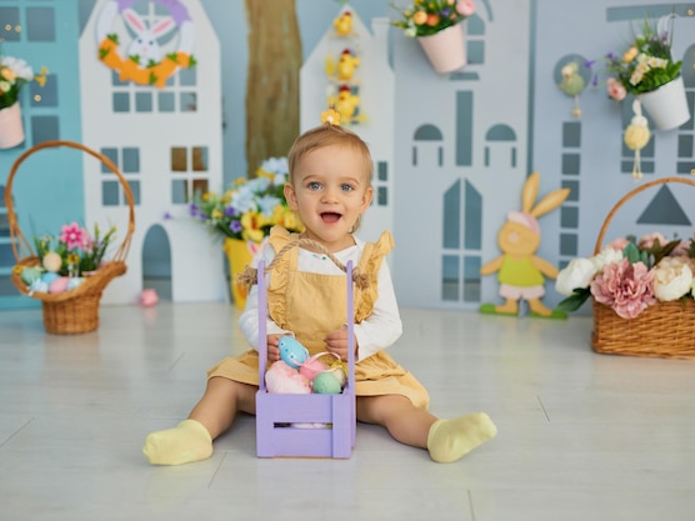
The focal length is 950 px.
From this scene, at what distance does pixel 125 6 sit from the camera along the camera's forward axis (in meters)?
3.79

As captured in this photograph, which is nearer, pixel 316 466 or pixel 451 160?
pixel 316 466

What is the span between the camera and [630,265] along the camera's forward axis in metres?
2.99

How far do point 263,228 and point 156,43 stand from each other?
0.88 m

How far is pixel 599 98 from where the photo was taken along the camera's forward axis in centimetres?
355

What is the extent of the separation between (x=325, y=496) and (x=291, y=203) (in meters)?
0.78

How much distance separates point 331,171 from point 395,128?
1.53m

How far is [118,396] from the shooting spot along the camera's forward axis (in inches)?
103

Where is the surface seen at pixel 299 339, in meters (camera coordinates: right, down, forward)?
(-0.12, 0.20, 2.36)

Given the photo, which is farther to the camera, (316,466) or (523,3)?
(523,3)

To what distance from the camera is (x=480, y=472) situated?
2021 mm

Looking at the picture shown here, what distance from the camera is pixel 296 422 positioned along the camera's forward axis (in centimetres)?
210

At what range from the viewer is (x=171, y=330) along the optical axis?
3442 millimetres

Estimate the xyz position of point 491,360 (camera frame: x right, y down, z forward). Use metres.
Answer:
(0.46, 0.32, 3.00)

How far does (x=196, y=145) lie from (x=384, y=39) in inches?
34.2

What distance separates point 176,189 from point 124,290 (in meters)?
0.47

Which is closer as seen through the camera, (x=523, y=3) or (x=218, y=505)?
(x=218, y=505)

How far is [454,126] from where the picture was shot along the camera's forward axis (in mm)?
3698

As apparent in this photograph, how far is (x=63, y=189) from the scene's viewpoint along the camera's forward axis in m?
3.81

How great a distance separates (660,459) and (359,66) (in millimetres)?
2131

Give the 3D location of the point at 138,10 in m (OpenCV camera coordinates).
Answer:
(-0.84, -1.00, 3.80)
